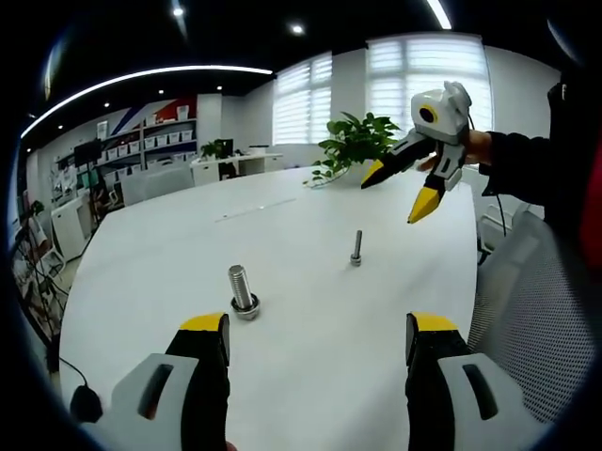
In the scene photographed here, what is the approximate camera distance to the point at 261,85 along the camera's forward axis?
3958 millimetres

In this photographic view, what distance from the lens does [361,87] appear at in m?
2.25

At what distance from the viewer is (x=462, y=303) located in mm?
220

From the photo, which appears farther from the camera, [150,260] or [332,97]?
[332,97]

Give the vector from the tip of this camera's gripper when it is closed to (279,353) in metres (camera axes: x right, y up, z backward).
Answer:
(-0.036, -0.070, -0.060)

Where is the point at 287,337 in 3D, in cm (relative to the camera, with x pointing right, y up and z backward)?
(-2.7, -11.9, -19.5)

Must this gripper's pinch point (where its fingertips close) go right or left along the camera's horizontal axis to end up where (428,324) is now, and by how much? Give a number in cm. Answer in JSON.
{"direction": "right", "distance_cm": 5.9}

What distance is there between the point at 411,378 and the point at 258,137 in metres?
5.26

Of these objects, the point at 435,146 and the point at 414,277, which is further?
the point at 414,277

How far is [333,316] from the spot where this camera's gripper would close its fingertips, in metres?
0.12

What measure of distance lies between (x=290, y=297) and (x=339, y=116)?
3.08 m

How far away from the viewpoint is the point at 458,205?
2.330 ft

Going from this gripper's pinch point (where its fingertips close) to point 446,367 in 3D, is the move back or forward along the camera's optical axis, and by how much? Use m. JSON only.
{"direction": "back", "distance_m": 0.066}

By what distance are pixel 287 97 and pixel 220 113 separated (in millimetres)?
2310

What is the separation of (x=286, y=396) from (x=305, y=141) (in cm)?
376.0

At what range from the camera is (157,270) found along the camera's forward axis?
0.28 metres

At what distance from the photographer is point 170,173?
861 millimetres

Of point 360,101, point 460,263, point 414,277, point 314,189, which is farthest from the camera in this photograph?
point 360,101

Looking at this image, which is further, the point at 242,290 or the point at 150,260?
the point at 150,260

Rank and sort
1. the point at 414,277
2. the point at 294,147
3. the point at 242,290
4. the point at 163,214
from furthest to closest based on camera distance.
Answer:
the point at 294,147 > the point at 163,214 > the point at 414,277 > the point at 242,290

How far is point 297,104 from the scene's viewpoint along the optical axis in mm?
3319

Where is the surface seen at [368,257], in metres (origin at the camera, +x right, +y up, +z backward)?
(0.102, -0.051, -0.346)

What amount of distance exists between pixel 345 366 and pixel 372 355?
0.03 m

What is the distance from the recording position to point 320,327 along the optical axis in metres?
0.21

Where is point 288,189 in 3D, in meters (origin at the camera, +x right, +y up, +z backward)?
(-0.096, 0.168, -0.810)

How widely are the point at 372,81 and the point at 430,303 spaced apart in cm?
296.5

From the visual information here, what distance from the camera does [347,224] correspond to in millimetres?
484
